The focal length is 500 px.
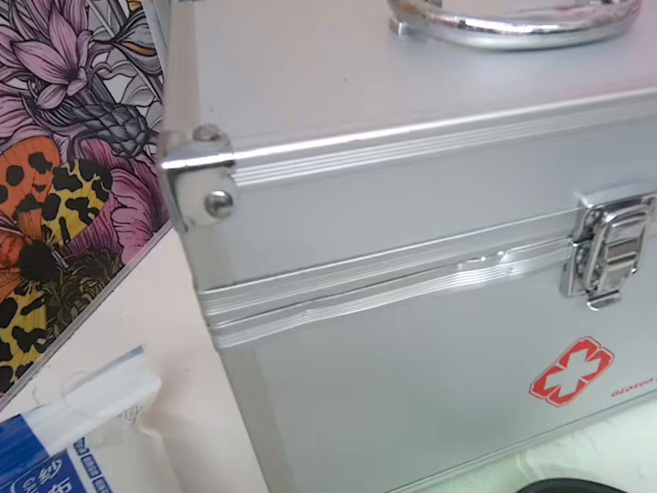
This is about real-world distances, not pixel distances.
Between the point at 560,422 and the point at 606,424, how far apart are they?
31 mm

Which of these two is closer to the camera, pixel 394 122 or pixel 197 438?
pixel 394 122

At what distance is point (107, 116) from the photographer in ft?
1.351

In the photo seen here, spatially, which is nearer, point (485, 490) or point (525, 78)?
point (525, 78)

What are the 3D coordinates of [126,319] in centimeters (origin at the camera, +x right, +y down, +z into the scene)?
(-11.2, 4.1, 32.8)

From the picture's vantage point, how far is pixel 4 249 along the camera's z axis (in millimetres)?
344

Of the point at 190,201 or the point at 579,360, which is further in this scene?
the point at 579,360

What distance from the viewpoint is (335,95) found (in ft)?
0.446

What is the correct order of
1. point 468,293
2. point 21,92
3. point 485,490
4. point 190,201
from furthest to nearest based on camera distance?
point 21,92 → point 485,490 → point 468,293 → point 190,201

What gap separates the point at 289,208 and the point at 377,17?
0.103 metres

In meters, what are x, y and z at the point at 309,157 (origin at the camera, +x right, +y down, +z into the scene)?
(-0.003, -0.019, 0.118)

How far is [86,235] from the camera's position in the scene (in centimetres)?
40.4

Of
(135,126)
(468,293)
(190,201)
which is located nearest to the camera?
(190,201)

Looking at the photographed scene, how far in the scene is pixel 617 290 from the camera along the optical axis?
0.513 feet

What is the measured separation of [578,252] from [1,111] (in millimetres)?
324

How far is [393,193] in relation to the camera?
12.6 centimetres

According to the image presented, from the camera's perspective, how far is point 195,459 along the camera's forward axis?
24.8 cm

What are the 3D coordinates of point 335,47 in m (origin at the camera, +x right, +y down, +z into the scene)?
(0.004, -0.060, 0.168)

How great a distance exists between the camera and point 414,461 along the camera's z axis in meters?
0.195

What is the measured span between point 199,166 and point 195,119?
19 mm

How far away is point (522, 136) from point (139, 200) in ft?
1.254

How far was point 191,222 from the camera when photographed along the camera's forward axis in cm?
12.1
